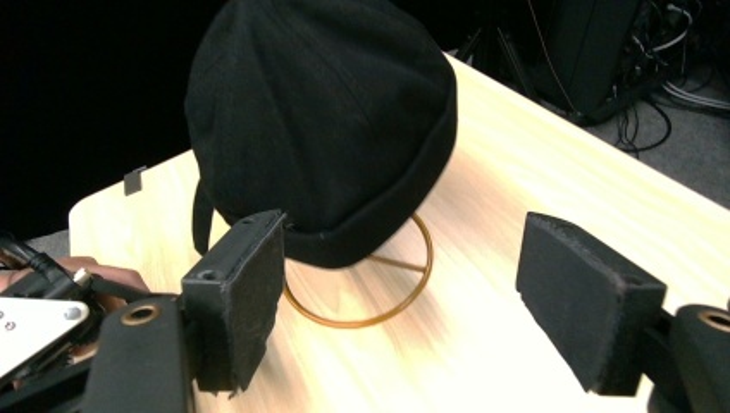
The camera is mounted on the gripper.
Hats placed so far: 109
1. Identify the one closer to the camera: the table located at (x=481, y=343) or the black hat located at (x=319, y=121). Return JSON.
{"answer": "black hat"}
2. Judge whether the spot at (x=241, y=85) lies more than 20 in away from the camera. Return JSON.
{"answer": false}
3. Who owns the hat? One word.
Unknown
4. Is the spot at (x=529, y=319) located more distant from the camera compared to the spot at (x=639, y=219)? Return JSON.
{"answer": false}
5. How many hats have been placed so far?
So far, 109 hats have been placed.
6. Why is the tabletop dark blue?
The tabletop isn't dark blue; it's a light wood color.
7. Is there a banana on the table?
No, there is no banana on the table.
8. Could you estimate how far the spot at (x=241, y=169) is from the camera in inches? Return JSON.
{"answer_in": 7.3}
